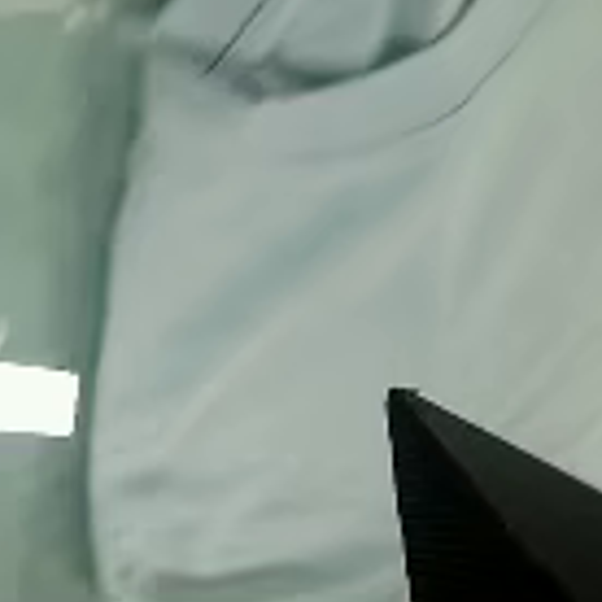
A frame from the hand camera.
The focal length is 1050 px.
Input: Is the distance from the camera to pixel (263, 189) smaller than the distance from the camera to pixel (586, 229)? Format: JSON
Output: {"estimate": true}
Input: Pixel (573, 390) and pixel (346, 167): which one is nearer to the camera? Format: JSON
Output: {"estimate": "pixel (346, 167)"}
Input: Could you figure out which of pixel (28, 15) and pixel (290, 63) is farther away? Format: JSON
Output: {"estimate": "pixel (290, 63)"}
Input: In this image, is pixel (45, 473) over 0.5 m away from the camera? Format: JSON
Output: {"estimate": false}
Input: Using depth, how far is pixel (586, 229) from pixel (28, 15)? Use m. A rough figure will do. Format: JSON
Output: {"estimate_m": 0.22}
